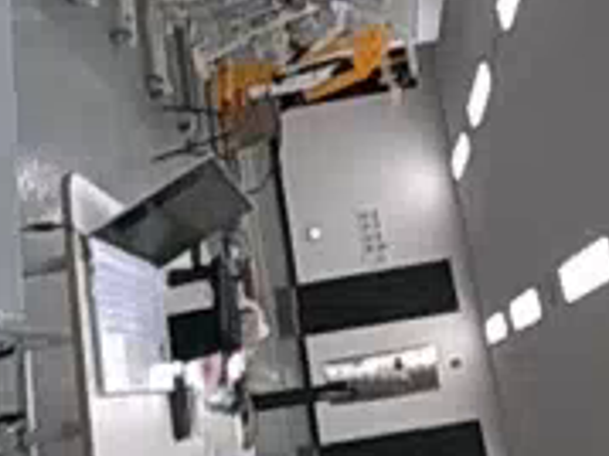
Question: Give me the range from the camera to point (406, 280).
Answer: 22.6 feet

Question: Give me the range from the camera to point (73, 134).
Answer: 10.4 feet

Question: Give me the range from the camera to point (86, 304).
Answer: 3.6 feet

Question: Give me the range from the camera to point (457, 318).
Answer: 22.9 feet

